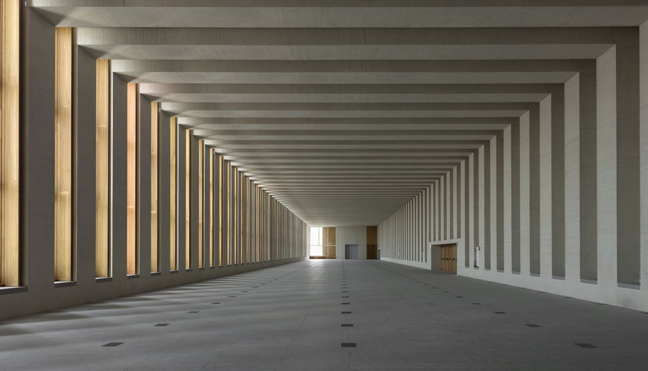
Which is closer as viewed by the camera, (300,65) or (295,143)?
(300,65)

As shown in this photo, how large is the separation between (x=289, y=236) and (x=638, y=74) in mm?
47614

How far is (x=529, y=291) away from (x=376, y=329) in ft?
28.6

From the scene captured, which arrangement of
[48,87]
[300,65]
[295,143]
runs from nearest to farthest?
[48,87] < [300,65] < [295,143]

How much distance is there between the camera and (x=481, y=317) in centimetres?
916

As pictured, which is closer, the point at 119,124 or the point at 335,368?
the point at 335,368

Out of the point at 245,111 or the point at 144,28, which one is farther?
the point at 245,111

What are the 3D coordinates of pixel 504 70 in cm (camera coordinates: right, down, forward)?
(429, -274, 1294)

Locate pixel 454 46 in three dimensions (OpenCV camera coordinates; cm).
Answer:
(270, -288, 1127)

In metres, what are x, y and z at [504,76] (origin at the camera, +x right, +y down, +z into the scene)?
(4.40, -2.66, 13.26)

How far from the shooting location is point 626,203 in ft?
36.1

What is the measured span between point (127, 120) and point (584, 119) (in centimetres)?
1151

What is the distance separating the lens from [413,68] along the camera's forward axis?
42.6ft

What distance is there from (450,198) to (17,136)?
22361 mm

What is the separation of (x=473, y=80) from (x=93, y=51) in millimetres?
8886

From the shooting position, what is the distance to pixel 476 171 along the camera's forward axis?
75.8ft

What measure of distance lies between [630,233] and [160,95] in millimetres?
12053

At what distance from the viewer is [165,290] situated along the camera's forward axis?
15862 millimetres

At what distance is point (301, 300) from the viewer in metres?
12.3

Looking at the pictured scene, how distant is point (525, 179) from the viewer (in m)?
16.8

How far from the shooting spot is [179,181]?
1867 cm

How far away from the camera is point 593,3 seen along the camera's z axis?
953 cm

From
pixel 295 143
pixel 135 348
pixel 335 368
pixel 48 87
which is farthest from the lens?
pixel 295 143
